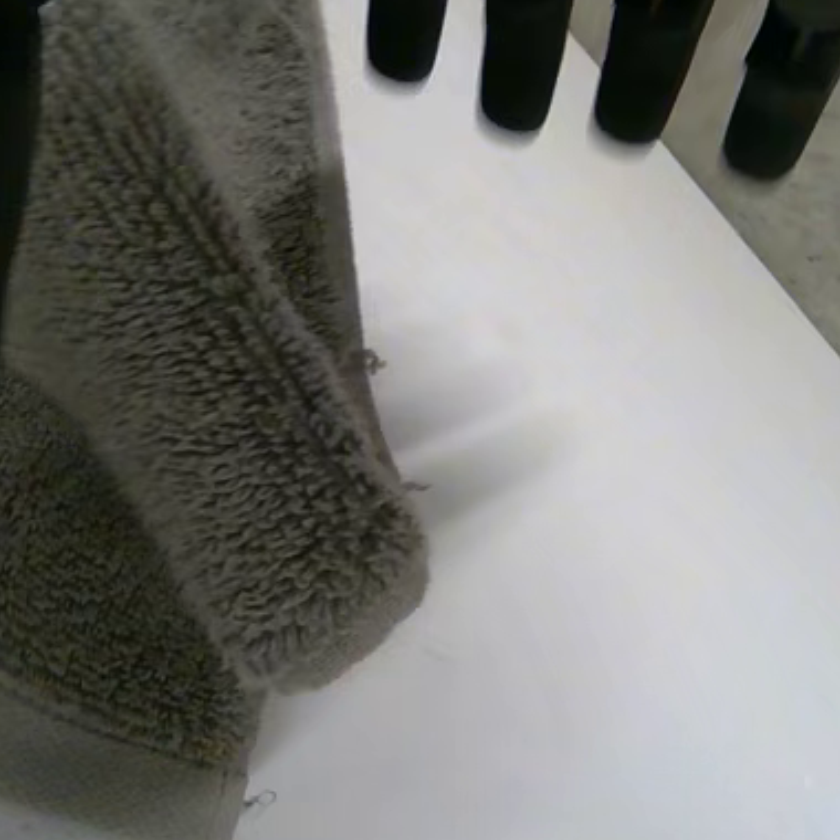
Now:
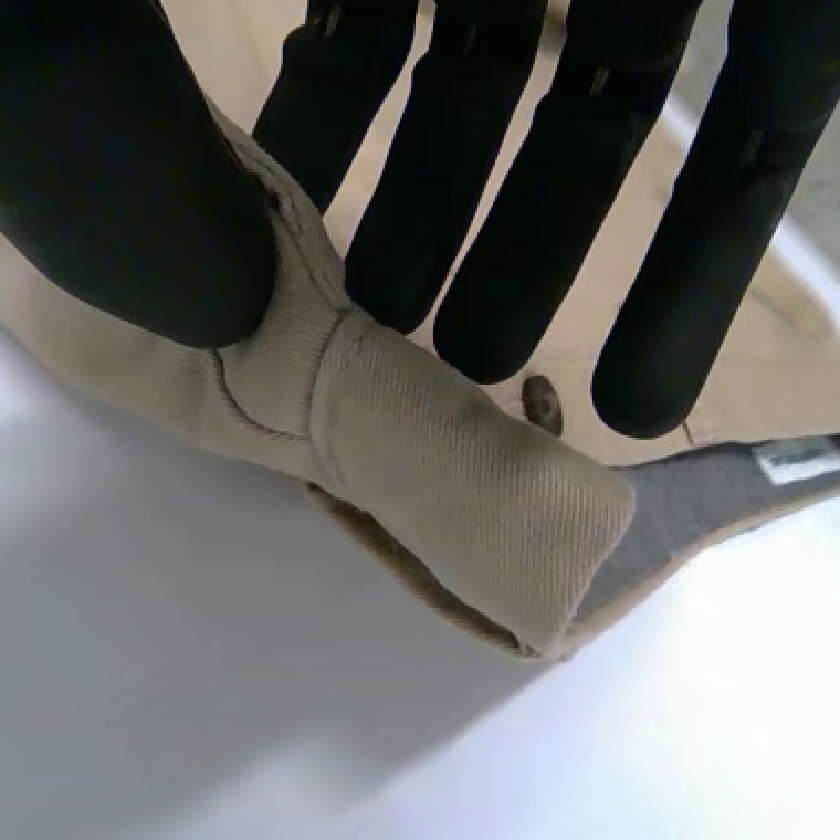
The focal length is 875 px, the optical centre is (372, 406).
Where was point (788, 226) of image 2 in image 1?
[785, 298]
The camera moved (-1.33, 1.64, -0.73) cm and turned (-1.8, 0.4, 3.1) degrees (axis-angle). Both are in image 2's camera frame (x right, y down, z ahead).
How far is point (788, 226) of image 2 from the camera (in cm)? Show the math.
In image 1: (785, 298)
Lens distortion: small
Without the rotation = (785, 298) rotated by (1.8, -0.4, -3.1) degrees = (772, 248)
Shift in y = 248 - 226 = 22 px
Pixels from centre = 248 - 406 = -158 px
Depth = (focal length * move down - pixels from centre * move ahead) / shift = (875 * 1.64 - (-158) * (-0.73)) / 22 = (1435 - 115.34) / 22 = 1319.66 / 22 = 60.0 cm
